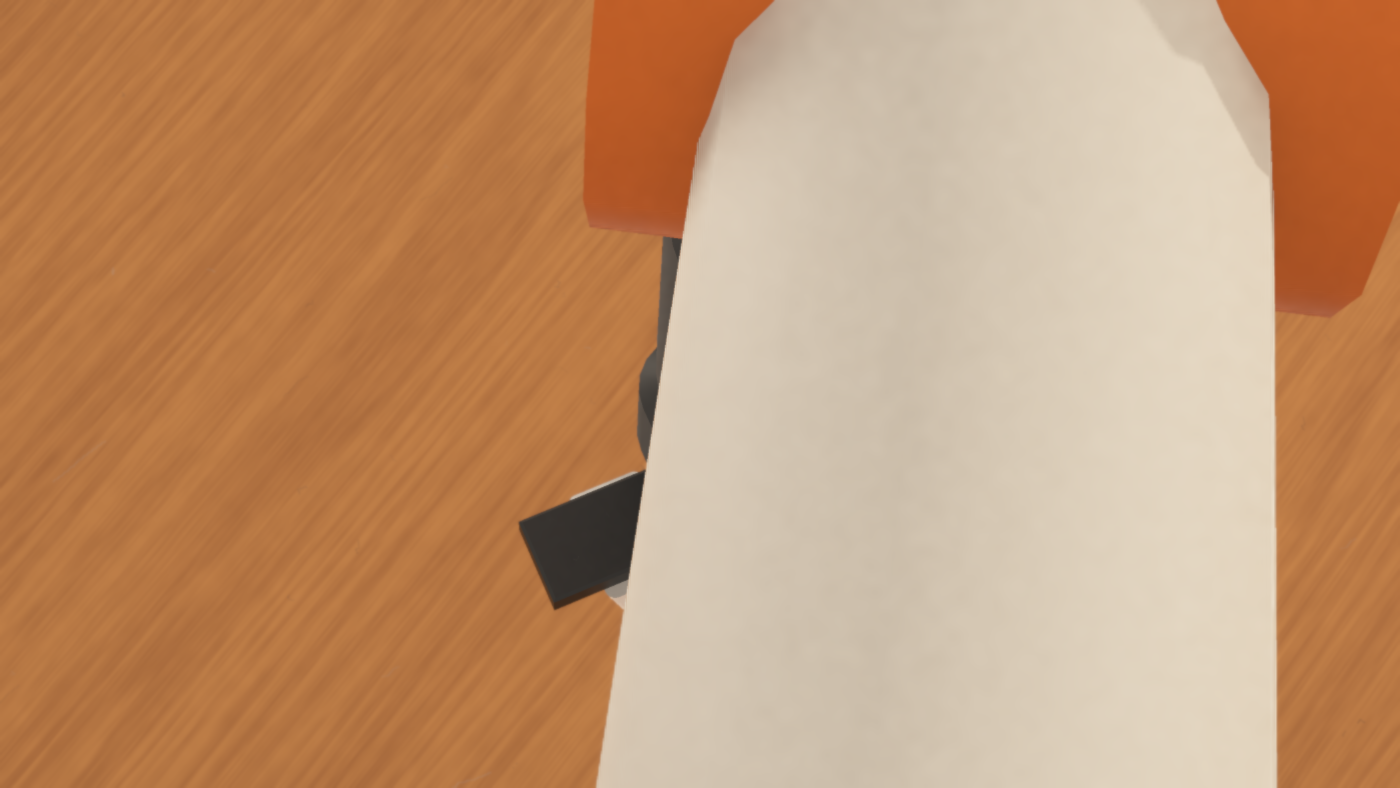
What is the distance between the spot at [867, 78] and the spot at [889, 192], measured point to point?
A) 6.4 centimetres
B) 3.0 centimetres
C) 13.3 centimetres
D) 1.5 centimetres
Answer: D)
depth of the spot at [1194, 148]
A) 38.3 centimetres
B) 55.2 centimetres
C) 26.5 centimetres
D) 79.6 centimetres
Answer: C)
Tell me the distance between the camera and the spot at [889, 192].
A) 40.2 centimetres
B) 25.6 centimetres
C) 16.3 centimetres
D) 63.1 centimetres
Answer: B)
